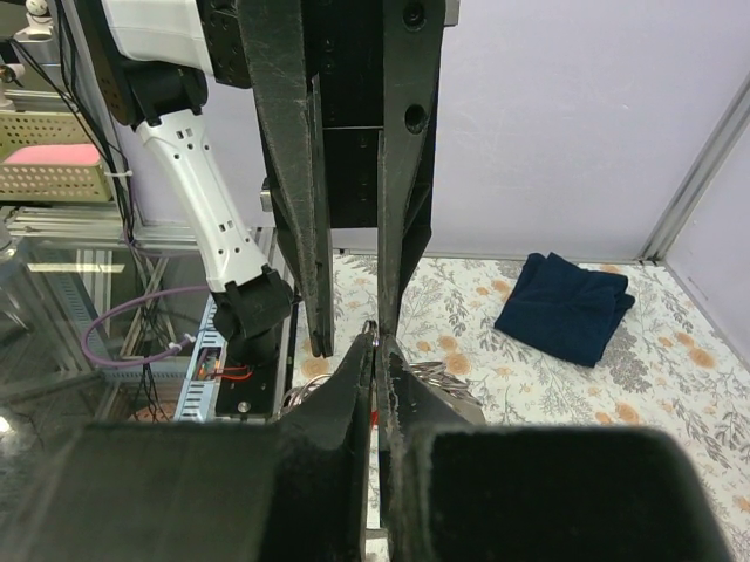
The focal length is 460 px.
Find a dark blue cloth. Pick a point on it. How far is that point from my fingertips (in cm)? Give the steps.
Where the fingertips would meet: at (377, 343), depth ≈ 14.9 cm
Dark blue cloth: at (566, 309), depth ≈ 72.1 cm
Ahead = object depth - fingertip depth = 72.1 - 14.9 = 57.2 cm
Right of the fingertips ≈ 29.6 cm
Down from the fingertips ≈ 1.8 cm
Straight-line distance = √(ahead² + right² + down²) = √(57.2² + 29.6² + 1.8²) = 64.4 cm
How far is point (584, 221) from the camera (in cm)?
90.1
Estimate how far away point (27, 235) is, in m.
0.78
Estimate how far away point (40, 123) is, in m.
0.98
